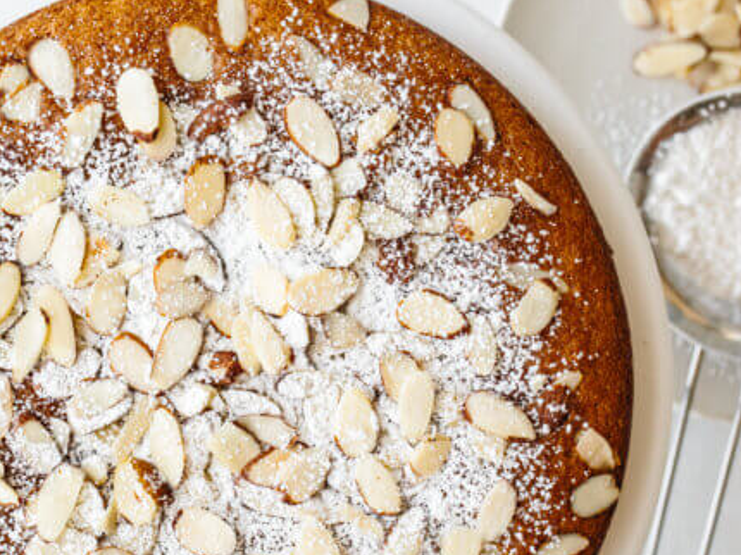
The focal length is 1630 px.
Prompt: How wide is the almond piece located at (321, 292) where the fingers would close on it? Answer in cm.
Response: Roughly 1.2 cm.

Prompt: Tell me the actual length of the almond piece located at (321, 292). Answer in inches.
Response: Roughly 0.8 in.

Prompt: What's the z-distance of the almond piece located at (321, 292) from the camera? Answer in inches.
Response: Roughly 17.2 in.

